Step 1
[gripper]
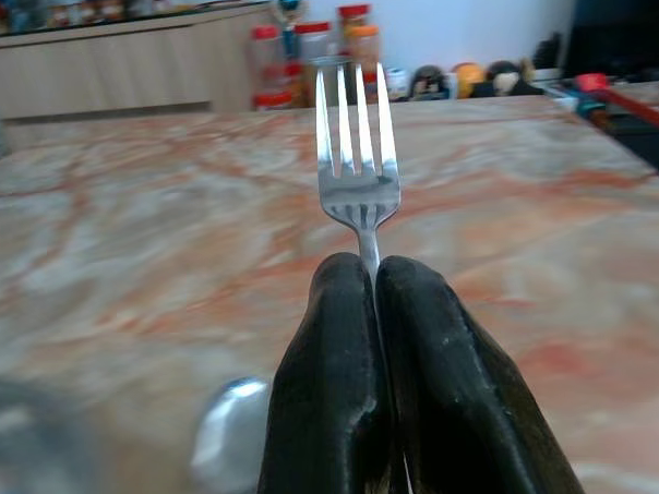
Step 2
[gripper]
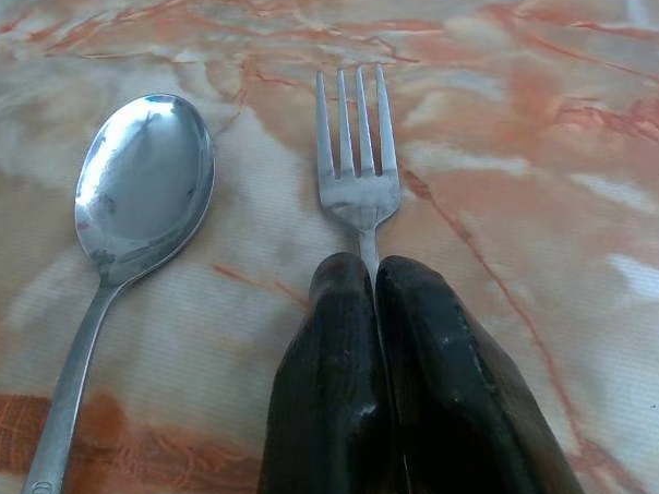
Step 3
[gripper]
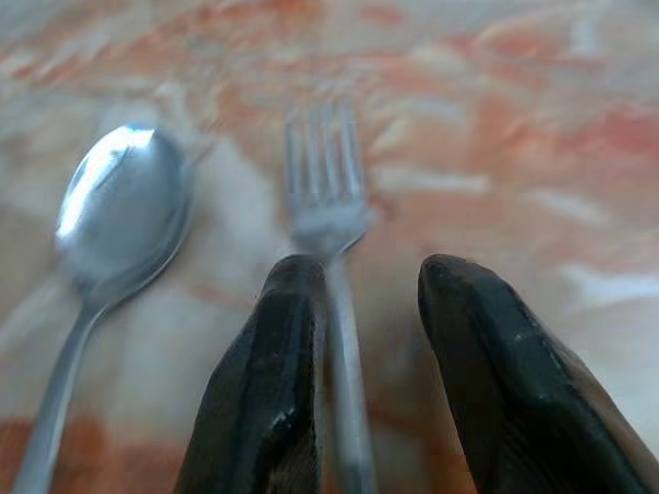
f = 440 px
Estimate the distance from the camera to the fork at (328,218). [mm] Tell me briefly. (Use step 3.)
Somewhere near 133 mm.
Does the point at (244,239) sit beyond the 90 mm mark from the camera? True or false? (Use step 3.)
true
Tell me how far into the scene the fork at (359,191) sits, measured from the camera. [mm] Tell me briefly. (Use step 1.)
The camera is 125 mm from the fork at (359,191).
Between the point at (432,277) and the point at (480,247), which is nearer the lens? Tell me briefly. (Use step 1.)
The point at (432,277), it seems.
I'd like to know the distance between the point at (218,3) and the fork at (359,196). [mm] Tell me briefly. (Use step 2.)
About 144 mm, straight-line.
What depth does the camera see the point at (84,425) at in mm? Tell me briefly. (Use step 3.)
It's roughly 103 mm from the lens.
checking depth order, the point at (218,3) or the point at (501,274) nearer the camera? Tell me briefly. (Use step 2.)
Closer: the point at (501,274)
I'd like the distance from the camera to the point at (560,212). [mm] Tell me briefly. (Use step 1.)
It's 377 mm away.
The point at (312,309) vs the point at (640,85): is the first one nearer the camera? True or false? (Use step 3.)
true
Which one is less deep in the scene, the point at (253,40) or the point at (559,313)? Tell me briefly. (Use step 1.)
I'd say the point at (559,313).
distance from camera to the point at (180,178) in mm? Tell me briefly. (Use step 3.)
Maybe 143 mm.
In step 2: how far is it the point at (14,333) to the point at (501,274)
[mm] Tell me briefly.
Just about 125 mm.
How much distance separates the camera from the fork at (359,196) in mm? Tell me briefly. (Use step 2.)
Depth: 126 mm.
